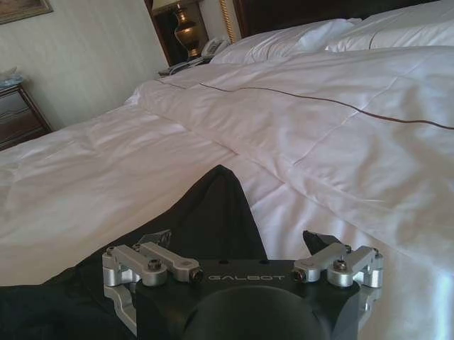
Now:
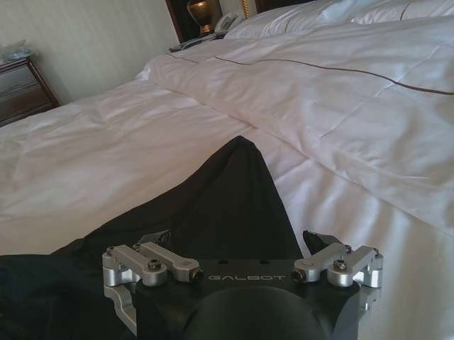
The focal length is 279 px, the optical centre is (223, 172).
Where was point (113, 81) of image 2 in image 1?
[104, 104]
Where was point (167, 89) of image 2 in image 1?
[155, 114]
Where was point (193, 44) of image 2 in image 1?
[181, 68]
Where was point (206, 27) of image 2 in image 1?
[194, 51]
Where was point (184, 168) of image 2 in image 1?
[170, 194]
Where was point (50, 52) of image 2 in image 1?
[40, 77]
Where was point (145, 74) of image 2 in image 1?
[134, 99]
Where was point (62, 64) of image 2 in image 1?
[53, 89]
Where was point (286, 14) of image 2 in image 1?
[268, 40]
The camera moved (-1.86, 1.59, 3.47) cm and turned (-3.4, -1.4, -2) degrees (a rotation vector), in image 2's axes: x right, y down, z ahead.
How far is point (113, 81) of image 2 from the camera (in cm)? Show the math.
Match in image 1: (104, 104)
Lens distortion: small
Without the rotation = (104, 104) rotated by (3.4, 1.4, 2) degrees = (113, 83)
Disparity in y = 83 - 81 = 2 px, too small to triangulate
Depth: about 327.2 cm
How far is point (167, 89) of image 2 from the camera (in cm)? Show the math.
Match in image 1: (155, 114)
Lens distortion: small
Without the rotation = (155, 114) rotated by (3.4, 1.4, 2) degrees = (164, 95)
Disparity in y = 95 - 89 = 6 px, too small to triangulate
Depth: about 109.1 cm
